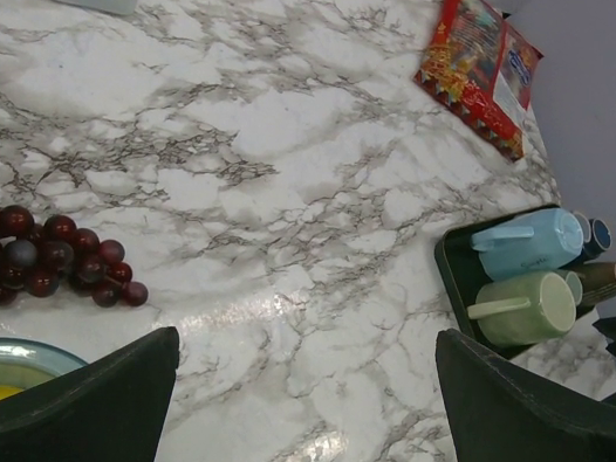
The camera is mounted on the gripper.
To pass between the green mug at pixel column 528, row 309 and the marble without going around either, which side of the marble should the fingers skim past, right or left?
right
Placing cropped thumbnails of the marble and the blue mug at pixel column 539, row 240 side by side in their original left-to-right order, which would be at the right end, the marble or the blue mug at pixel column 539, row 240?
the blue mug
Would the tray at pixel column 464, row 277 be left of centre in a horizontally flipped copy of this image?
yes
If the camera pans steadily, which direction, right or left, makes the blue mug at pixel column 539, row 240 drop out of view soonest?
left
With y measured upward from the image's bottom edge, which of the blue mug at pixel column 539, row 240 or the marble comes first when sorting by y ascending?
the blue mug
